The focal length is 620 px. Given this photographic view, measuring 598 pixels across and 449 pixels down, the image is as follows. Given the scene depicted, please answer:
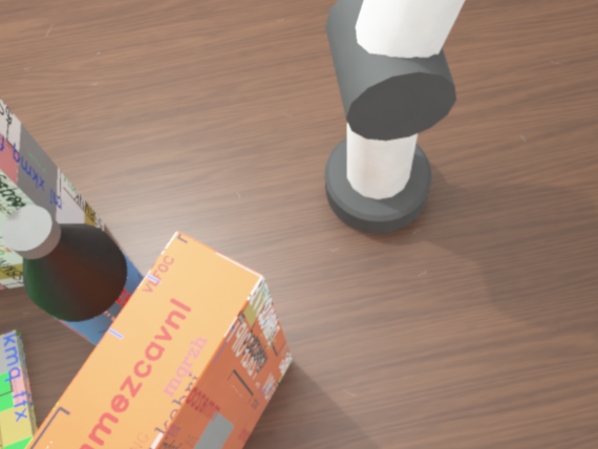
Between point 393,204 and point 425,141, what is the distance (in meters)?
0.103

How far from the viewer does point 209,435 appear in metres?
0.400

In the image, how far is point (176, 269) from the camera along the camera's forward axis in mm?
356

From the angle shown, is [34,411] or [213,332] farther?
[34,411]

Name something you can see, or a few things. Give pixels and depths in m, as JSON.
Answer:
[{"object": "bottle", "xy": [71, 271], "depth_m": 0.400}]

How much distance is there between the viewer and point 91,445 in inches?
12.52

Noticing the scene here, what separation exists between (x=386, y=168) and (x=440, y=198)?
0.108 metres

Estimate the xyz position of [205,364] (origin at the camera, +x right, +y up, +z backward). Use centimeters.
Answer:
(-5.0, -7.5, -33.2)

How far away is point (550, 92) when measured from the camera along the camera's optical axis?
643 mm

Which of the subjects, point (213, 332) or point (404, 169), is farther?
point (404, 169)

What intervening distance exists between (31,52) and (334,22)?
43.8cm

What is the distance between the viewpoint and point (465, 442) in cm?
50.5

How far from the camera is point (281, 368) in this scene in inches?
20.36

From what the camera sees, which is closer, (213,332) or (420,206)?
(213,332)

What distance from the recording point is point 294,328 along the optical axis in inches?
21.85

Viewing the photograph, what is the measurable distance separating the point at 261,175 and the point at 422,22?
0.954 ft

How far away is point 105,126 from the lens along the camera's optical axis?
66.3cm

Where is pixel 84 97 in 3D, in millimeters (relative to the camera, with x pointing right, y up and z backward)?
(-236, 140, -681)
